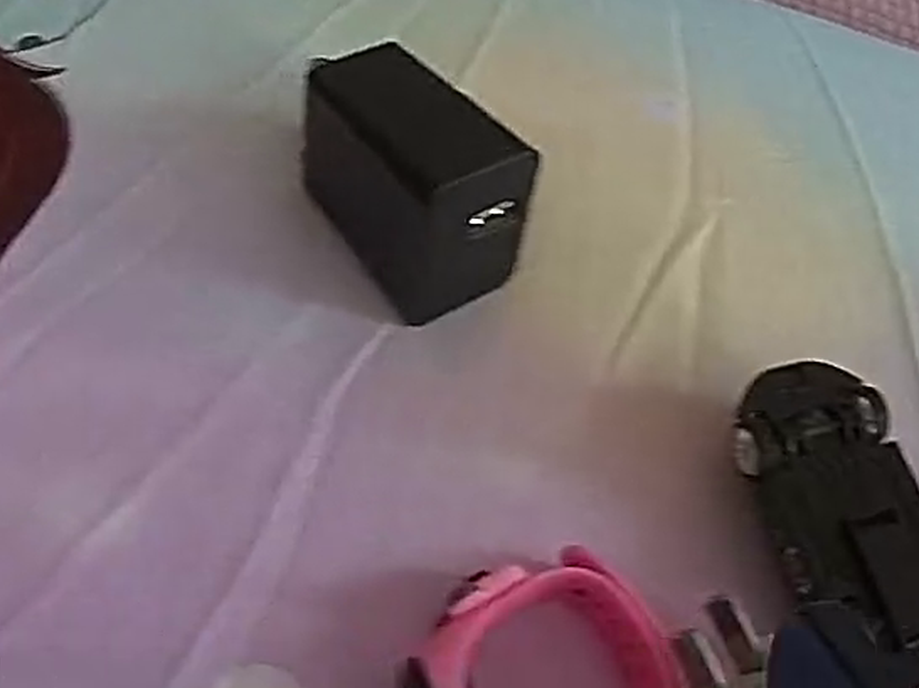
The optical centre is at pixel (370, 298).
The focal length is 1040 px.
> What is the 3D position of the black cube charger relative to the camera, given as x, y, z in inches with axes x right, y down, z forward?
(0.4, -1.2, 8.1)
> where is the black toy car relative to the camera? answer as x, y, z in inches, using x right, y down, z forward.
(3.8, 1.5, 7.3)
